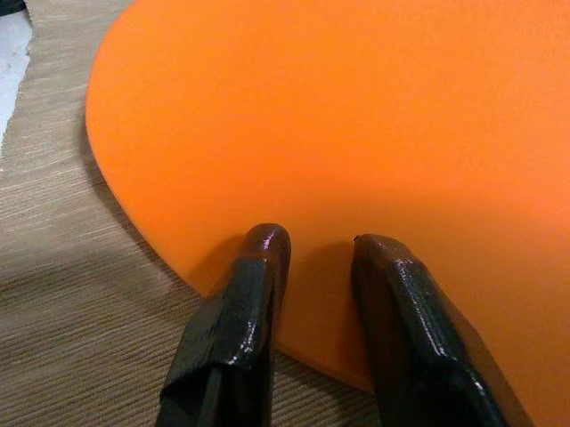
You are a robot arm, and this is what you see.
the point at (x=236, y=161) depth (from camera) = 12.5 cm.
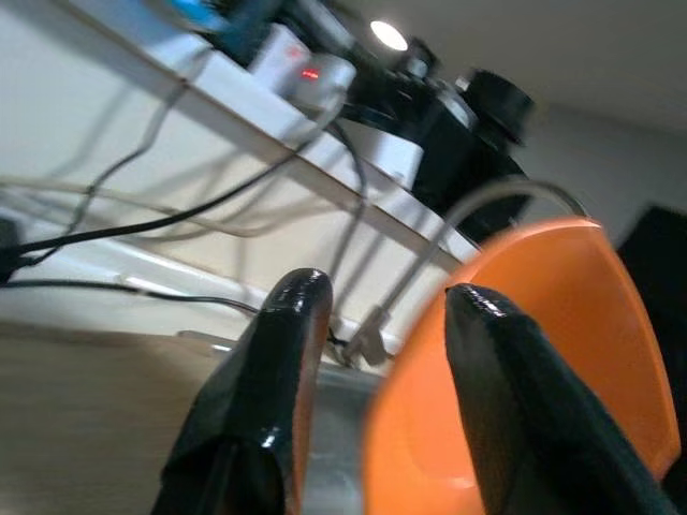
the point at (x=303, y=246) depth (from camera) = 52.6 cm.
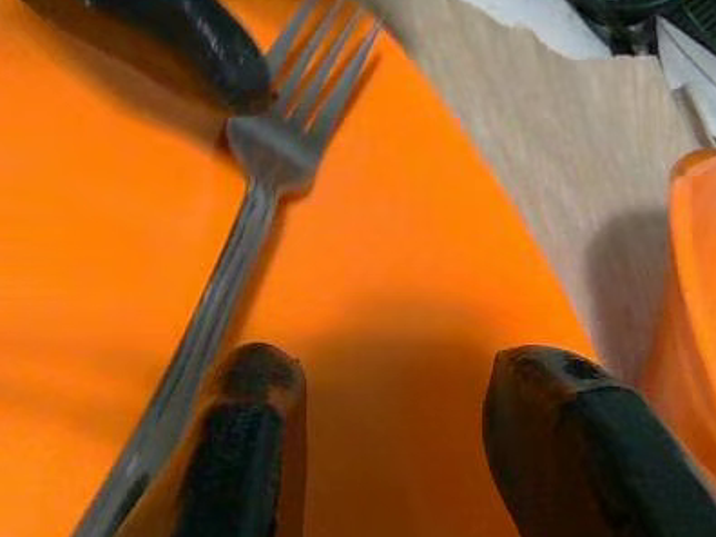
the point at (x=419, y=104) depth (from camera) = 20.3 cm.
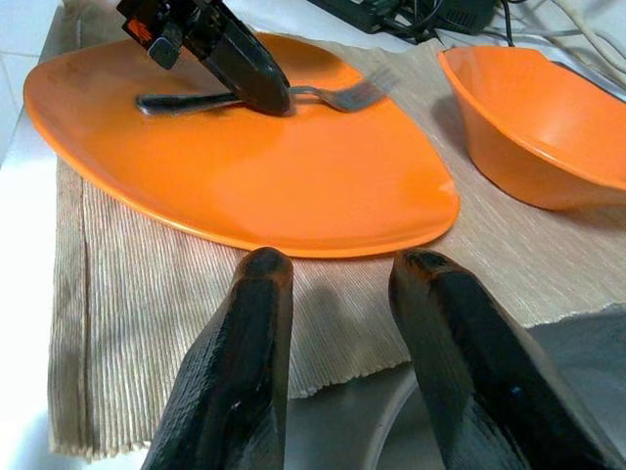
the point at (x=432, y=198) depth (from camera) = 21.7 cm.
